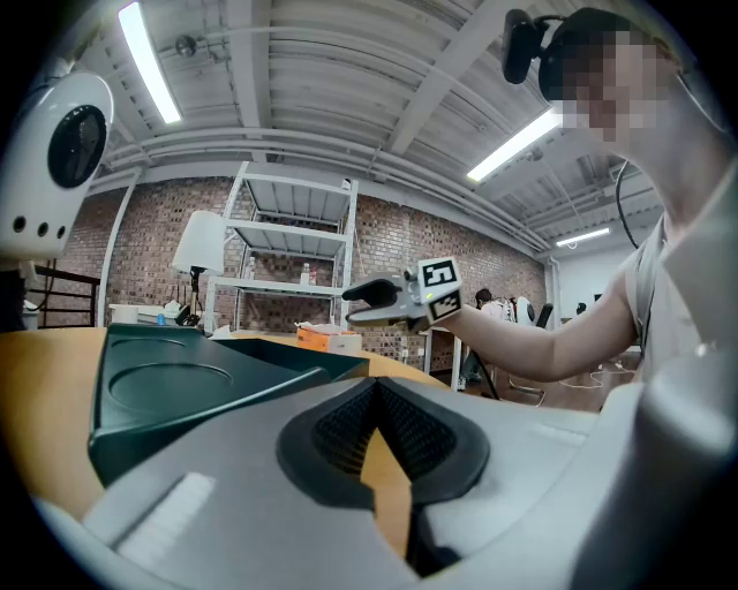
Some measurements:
The camera is separated from the point at (x=499, y=358) by 10.1 in.
The distance from the camera to the tissue box at (x=328, y=338) is 19.6 in.
The camera is separated from the point at (x=283, y=355) by 15.4 in.
